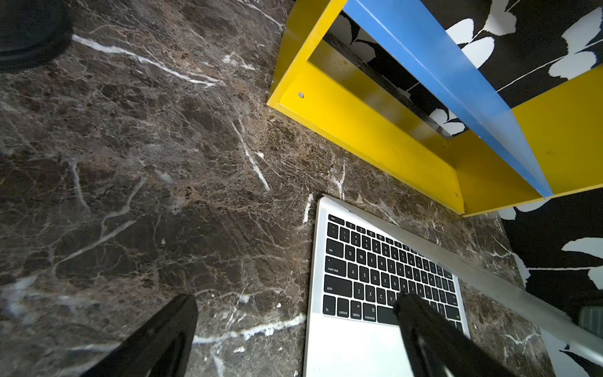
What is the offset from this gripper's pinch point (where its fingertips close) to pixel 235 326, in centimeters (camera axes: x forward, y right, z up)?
(7.9, -5.0, -6.0)

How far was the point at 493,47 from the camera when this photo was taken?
18.53 inches

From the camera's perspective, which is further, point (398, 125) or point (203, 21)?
point (398, 125)

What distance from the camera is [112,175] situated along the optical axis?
6.47 inches

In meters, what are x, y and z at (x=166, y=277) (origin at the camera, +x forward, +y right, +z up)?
(0.161, -0.099, -0.068)

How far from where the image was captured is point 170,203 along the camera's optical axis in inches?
7.07

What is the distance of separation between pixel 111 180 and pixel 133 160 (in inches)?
0.84

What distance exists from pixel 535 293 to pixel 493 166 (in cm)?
41.9

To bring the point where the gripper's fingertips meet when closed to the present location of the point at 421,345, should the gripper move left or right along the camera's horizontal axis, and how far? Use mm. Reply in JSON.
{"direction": "right", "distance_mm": 49}

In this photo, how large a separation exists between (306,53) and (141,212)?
0.205m

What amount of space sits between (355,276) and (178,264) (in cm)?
18.8

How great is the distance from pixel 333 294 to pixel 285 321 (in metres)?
0.057

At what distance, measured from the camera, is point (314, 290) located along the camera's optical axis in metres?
0.216

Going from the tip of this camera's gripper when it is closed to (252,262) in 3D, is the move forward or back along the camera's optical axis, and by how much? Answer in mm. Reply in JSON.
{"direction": "forward", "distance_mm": 104}

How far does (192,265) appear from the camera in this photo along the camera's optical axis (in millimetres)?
173

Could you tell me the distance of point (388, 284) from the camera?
274 millimetres

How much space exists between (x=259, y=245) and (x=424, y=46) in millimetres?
276

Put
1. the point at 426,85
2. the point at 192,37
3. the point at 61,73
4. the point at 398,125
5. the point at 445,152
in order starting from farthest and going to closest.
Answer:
the point at 445,152, the point at 398,125, the point at 192,37, the point at 426,85, the point at 61,73

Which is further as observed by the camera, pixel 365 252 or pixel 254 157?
pixel 365 252

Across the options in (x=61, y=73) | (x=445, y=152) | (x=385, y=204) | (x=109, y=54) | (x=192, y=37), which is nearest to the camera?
(x=61, y=73)

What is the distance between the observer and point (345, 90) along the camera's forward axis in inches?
14.78

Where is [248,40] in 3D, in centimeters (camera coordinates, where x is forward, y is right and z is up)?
(30.0, -6.8, 18.9)

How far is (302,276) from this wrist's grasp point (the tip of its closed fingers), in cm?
13.3

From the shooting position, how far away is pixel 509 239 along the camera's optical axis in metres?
0.664

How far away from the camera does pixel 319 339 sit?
0.657ft

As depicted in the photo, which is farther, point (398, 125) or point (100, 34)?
point (398, 125)

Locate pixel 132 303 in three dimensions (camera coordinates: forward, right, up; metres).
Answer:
(0.146, -0.113, -0.078)
